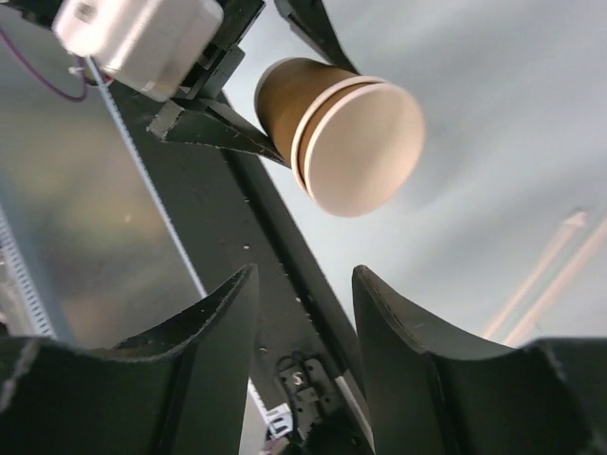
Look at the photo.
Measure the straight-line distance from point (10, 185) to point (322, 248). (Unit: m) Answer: 0.604 meters
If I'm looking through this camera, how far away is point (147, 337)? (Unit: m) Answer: 0.079 meters
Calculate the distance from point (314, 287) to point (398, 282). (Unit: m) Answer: 0.099 meters
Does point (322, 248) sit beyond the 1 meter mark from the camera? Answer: no
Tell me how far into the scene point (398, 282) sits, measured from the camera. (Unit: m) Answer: 0.386 meters
